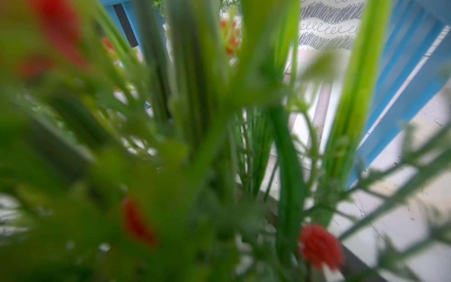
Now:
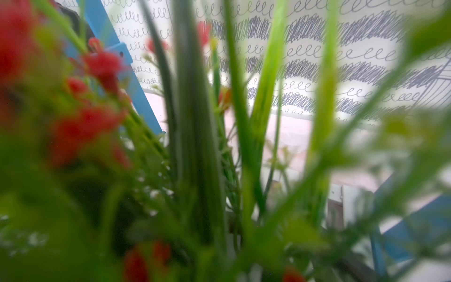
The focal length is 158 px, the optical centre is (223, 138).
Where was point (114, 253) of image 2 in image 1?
on the gripper
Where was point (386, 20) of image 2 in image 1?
out of view
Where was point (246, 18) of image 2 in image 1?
out of view
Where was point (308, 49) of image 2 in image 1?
out of view
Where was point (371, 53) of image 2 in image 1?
out of view
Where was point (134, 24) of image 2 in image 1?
out of view
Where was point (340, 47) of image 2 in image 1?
out of view
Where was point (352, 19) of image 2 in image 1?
out of view
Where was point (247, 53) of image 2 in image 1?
out of view
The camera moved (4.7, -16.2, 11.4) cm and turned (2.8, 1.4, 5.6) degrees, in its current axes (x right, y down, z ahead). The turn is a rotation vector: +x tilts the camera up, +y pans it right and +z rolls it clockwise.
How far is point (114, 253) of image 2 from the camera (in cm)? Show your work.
Match in image 1: it moves with the camera, so can't triangulate
Depth by eye ≈ 5.9 cm
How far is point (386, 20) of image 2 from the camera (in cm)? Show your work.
Match in image 1: out of view, so can't triangulate
Depth by eye ≈ 18.9 cm
